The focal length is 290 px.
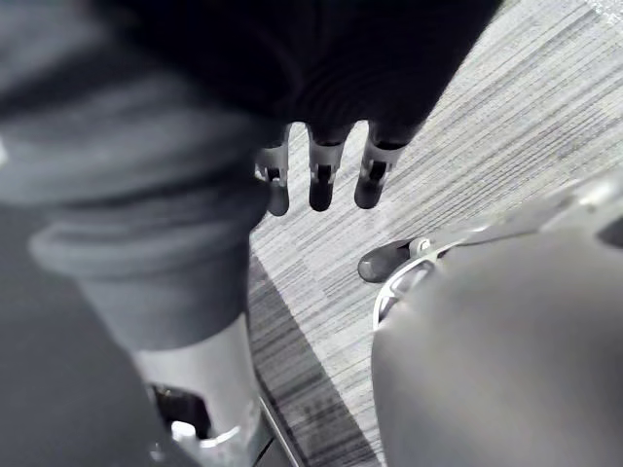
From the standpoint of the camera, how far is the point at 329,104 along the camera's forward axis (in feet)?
0.242

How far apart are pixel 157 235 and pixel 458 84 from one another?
628mm

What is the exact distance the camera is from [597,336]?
0.083 metres

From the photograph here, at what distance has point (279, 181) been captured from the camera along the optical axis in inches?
6.47

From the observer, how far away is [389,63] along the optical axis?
6.4 cm

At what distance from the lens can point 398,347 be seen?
135mm

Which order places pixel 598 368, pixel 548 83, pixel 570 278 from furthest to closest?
1. pixel 548 83
2. pixel 570 278
3. pixel 598 368

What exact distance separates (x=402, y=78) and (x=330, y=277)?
55.9 centimetres

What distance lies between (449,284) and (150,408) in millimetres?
291

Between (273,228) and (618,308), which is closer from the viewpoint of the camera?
(618,308)

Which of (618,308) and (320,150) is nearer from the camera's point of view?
(618,308)

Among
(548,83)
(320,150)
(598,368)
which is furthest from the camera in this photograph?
(548,83)

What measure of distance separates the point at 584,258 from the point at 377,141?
0.092m

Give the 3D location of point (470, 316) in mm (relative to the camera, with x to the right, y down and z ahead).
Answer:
(69, 30, 120)

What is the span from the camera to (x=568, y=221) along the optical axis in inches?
6.01

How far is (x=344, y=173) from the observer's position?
1.969 ft

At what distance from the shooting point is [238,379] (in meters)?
0.079

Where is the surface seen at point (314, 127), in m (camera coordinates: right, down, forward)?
(0.004, -0.036, 0.090)

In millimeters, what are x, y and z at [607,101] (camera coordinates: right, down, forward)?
(474, -221, 443)

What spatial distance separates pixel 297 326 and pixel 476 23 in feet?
2.050

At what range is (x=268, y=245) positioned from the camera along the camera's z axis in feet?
2.184

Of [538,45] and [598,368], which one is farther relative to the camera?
[538,45]
